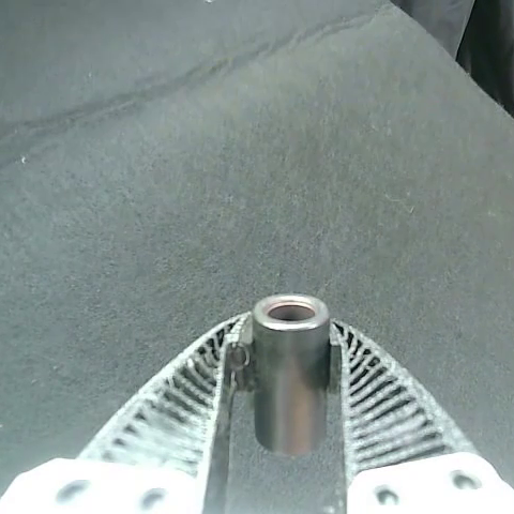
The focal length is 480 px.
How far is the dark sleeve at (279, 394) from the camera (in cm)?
12.1
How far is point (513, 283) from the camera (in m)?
0.31
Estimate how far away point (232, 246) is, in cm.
25.3
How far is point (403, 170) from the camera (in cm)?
33.0
